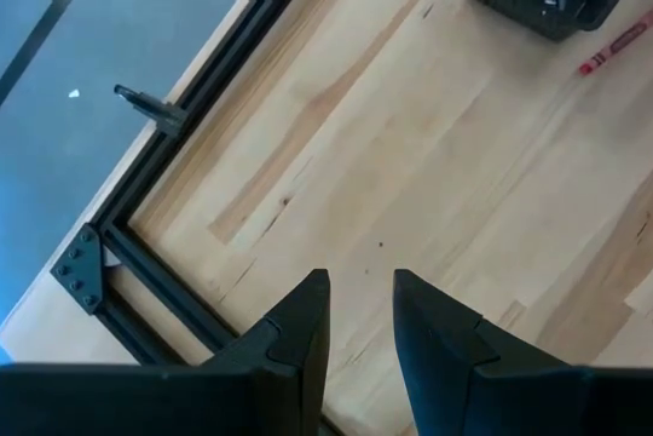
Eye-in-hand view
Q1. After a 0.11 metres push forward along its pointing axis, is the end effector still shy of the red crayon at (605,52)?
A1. Yes.

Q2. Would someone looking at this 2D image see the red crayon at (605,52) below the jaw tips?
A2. No.

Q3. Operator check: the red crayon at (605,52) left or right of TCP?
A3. Right.

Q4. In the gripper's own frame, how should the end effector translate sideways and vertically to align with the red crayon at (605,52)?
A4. 0.198 metres right / 0.075 metres up.

